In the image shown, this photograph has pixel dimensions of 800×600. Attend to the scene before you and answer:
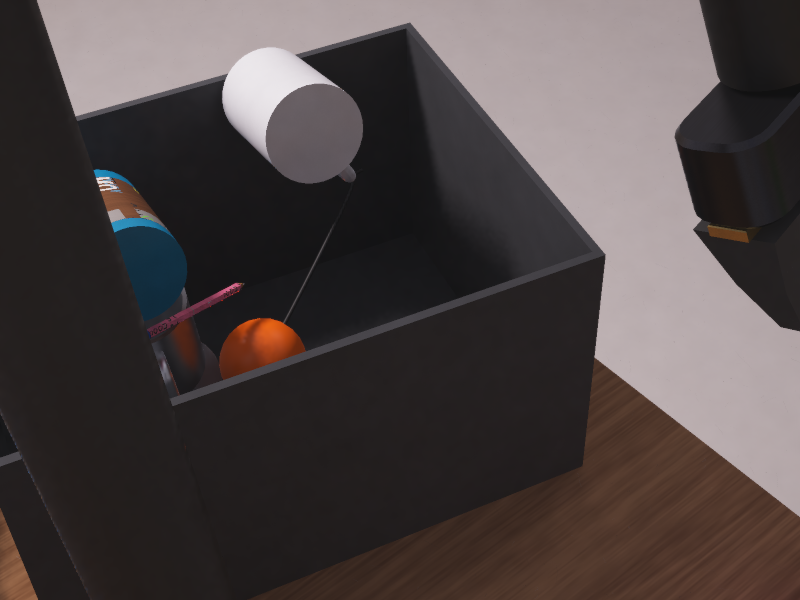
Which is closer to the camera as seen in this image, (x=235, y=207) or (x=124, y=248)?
(x=124, y=248)

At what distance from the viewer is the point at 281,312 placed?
112.2cm

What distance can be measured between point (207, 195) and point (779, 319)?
1.882 ft

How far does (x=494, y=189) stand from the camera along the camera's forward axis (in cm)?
97.0

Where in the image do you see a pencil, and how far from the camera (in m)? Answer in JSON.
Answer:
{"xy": [194, 309], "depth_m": 0.918}

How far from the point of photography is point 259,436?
81.6cm

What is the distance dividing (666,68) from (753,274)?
76.78 inches

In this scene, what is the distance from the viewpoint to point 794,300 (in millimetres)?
575

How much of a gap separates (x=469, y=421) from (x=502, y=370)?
47 mm

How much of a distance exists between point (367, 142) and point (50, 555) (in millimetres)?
449

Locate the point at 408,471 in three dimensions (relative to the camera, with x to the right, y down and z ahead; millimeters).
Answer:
(6, 118, 908)

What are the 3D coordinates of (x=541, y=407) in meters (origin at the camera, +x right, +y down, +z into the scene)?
(0.100, 0.076, 0.926)

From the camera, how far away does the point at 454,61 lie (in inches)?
97.52

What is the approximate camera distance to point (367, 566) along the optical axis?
942mm

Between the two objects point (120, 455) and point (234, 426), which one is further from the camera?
point (234, 426)

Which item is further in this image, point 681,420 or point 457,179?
point 681,420

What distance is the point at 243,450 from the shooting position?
81.8 centimetres

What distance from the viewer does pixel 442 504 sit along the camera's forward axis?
0.95 meters
